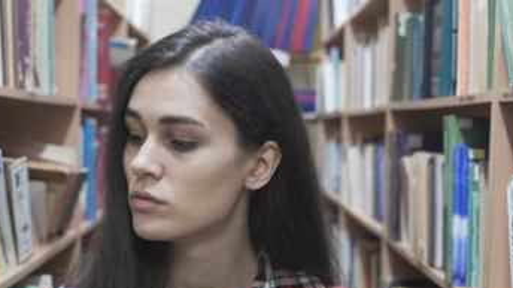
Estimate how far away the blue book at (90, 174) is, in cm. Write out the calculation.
Opposite edges: (90, 117), (90, 220)
Physical size ≈ 35.4 cm
Apparent size = 220 - 117 = 103 px
Focal length ≈ 860 px
Distance = focal length * physical size / apparent size = 860 * 35.4 / 103 = 295.6 cm
